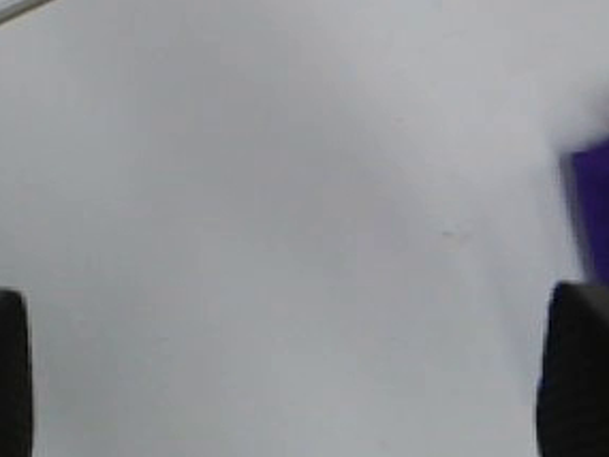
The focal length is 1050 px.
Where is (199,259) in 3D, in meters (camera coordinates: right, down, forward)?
(-0.033, 0.009, 0.332)

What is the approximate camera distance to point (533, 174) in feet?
1.137

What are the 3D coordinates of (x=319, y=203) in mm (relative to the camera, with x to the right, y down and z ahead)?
(5, -8, 338)

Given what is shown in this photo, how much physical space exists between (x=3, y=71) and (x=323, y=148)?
0.349 feet

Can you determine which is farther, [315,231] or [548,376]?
[315,231]

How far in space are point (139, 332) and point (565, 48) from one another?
16.9 centimetres

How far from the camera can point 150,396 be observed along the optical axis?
32.4 cm

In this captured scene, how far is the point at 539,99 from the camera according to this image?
35.1cm

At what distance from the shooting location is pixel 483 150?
346mm

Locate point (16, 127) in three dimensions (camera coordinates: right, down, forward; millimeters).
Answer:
(-92, -32, 333)

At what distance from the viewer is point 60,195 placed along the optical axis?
331 mm

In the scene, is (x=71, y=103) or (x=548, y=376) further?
(x=71, y=103)

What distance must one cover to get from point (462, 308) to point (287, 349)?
56 mm

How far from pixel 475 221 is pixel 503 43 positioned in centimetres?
6.2

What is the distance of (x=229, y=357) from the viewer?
1.075 feet

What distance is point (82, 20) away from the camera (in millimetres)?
340

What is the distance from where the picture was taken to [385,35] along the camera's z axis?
35.0cm

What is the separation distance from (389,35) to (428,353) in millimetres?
104

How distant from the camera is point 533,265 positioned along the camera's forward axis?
13.45 inches

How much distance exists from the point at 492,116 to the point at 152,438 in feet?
0.484
